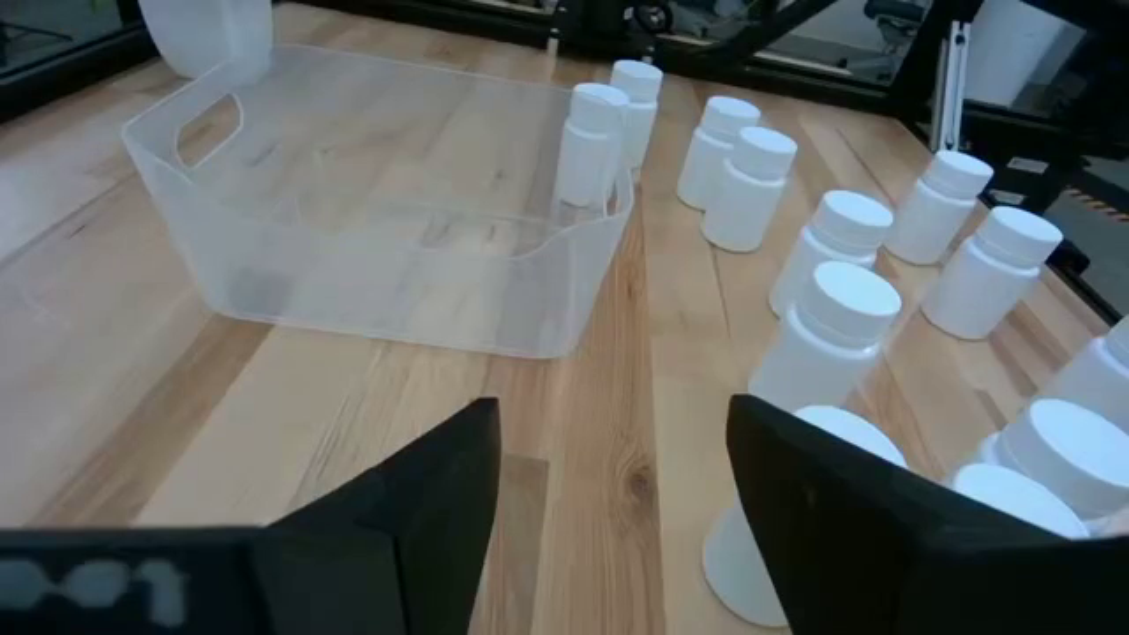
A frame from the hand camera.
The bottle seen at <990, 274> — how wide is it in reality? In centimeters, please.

about 4.2 cm

